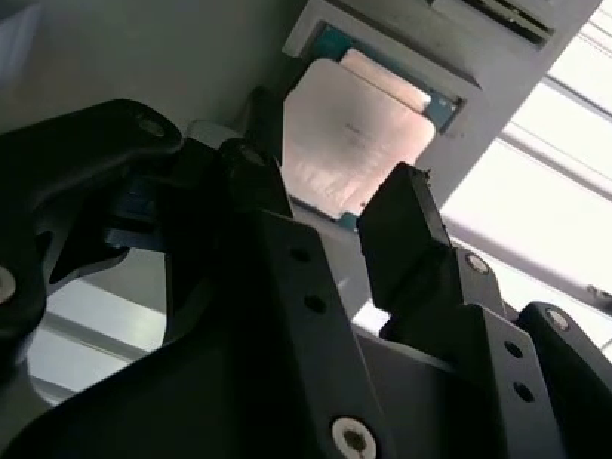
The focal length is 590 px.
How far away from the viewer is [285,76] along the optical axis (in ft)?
0.58

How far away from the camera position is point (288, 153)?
175 mm

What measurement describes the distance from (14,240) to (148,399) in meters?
0.03

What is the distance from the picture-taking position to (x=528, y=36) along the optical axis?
0.481ft

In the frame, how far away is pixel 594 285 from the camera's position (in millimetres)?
231

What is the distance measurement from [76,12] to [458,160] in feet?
0.42

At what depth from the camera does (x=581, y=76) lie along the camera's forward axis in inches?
7.25

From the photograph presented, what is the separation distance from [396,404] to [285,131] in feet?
0.35

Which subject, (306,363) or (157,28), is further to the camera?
(157,28)

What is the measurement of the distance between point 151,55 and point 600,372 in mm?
143

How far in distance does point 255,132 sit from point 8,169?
0.06 metres

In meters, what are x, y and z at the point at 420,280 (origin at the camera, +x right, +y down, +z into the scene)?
(0.025, 0.011, 0.129)

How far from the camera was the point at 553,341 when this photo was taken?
11.0cm

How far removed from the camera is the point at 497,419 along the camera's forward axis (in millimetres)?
79

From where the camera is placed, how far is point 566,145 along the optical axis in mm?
198

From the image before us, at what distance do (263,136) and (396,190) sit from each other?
38 millimetres

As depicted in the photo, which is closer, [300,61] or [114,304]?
[300,61]

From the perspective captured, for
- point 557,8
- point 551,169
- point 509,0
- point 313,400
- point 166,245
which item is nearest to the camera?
point 313,400

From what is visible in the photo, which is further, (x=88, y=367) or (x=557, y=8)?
(x=88, y=367)

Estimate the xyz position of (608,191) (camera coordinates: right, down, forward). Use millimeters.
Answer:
(107, -14, 209)

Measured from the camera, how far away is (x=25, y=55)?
0.566 feet

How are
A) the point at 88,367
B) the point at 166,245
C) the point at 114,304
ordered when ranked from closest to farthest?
the point at 166,245
the point at 114,304
the point at 88,367

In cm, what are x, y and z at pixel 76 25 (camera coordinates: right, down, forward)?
(-6.8, -6.1, 16.8)
